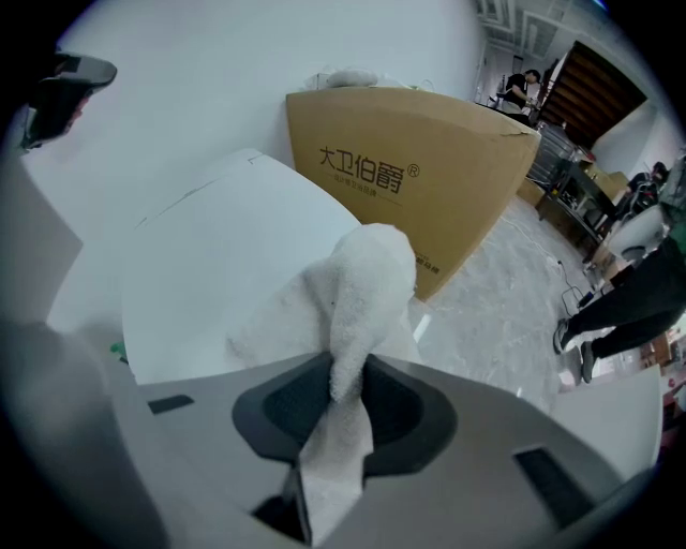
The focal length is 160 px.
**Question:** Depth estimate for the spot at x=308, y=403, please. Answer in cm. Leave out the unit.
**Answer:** 7.5

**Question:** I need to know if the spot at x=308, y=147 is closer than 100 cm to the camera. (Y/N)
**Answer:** Y.

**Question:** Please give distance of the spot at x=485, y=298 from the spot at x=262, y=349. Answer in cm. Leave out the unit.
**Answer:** 95.3

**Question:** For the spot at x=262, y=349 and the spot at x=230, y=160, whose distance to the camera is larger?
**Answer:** spot at x=230, y=160

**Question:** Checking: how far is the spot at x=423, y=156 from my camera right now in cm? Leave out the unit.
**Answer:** 30.9

